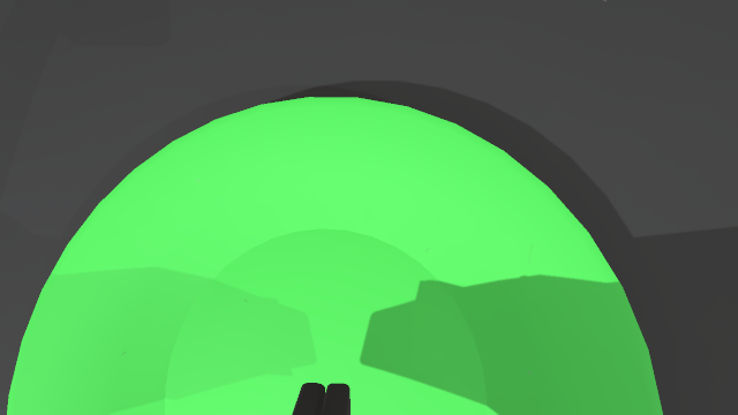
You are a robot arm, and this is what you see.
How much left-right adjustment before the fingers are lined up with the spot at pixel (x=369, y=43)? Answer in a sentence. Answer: The lateral offset of the spot at pixel (x=369, y=43) from the gripper fingertips is 0.9 cm right.
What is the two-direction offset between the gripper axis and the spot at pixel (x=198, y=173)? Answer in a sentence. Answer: You point straight at the spot at pixel (x=198, y=173) after moving 5.0 cm left and 5.3 cm up.
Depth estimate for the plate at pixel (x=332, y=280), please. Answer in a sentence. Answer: Along the camera's viewing axis, the plate is 14.9 cm out.
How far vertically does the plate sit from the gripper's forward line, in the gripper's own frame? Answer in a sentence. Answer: From the hand camera's perspective, the plate is offset from the gripper centerline by 1.7 cm up.
